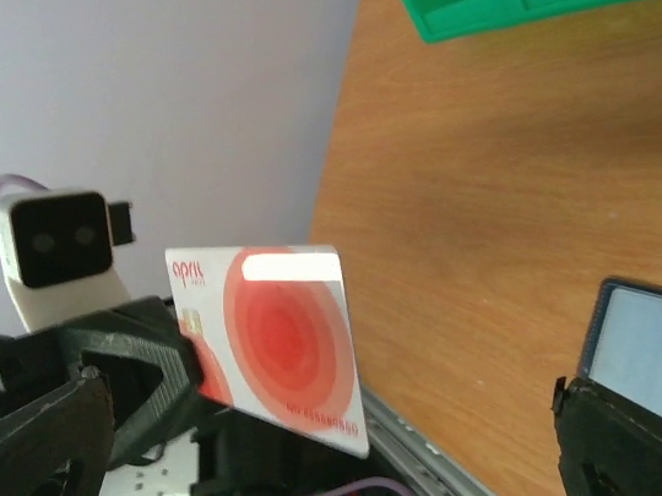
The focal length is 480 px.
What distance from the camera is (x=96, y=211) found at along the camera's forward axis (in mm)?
228

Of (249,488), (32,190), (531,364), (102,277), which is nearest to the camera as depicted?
(102,277)

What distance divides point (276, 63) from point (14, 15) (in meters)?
0.337

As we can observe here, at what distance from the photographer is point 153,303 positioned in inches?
8.65

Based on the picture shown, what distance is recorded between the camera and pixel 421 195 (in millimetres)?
469

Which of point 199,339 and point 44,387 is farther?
point 44,387

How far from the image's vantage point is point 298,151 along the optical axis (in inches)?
29.49

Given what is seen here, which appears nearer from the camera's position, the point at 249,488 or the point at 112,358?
the point at 112,358

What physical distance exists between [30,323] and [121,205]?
0.068 meters

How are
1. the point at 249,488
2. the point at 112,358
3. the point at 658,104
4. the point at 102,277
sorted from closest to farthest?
the point at 112,358
the point at 102,277
the point at 658,104
the point at 249,488

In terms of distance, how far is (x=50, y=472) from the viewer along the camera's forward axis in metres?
0.077

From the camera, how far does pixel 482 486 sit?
351 millimetres

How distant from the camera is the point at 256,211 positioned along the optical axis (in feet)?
2.428

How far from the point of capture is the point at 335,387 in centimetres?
12.3

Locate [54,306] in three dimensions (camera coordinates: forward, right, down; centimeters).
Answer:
(22.1, -12.8, 2.7)

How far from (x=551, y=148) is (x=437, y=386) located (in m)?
0.209

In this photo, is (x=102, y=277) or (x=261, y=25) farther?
(x=261, y=25)

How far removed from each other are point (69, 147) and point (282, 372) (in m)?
0.609

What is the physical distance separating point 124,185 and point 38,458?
25.33 inches

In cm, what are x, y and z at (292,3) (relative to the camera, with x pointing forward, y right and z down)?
(71.0, -5.8, -36.9)

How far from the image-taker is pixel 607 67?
1.007 ft

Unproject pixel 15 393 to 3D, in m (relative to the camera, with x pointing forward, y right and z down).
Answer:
(0.202, -0.133, 0.061)

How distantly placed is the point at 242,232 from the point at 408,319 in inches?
14.30
